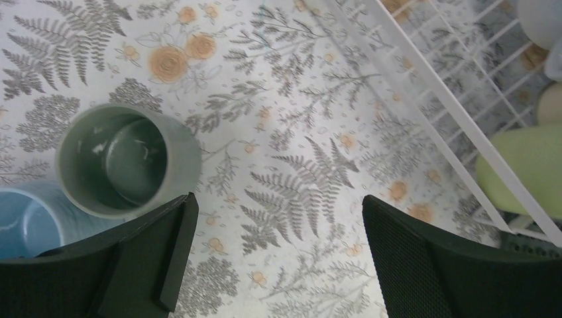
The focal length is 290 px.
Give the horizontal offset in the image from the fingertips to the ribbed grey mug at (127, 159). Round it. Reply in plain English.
In the left-right direction, the ribbed grey mug at (127, 159) is displaced from the claw by 6 inches to the left.
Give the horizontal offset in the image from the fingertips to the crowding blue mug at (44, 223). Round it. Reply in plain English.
In the left-right direction, the crowding blue mug at (44, 223) is displaced from the claw by 10 inches to the left.
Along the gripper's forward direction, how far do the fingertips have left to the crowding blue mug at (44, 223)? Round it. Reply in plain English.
The approach-axis offset between the TCP and the crowding blue mug at (44, 223) is 2 inches.
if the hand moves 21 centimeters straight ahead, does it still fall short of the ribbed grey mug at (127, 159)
No
